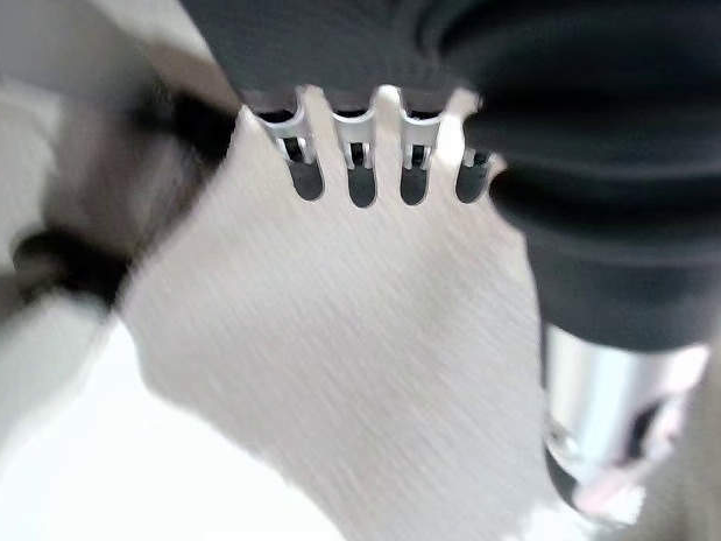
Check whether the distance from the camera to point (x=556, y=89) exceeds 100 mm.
No
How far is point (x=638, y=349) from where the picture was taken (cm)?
Approx. 9.1 cm
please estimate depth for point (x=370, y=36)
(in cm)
Approx. 6.7 cm
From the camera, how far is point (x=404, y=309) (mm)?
Approx. 311 mm
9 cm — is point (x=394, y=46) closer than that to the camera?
Yes
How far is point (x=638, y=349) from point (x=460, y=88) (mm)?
Approx. 77 mm
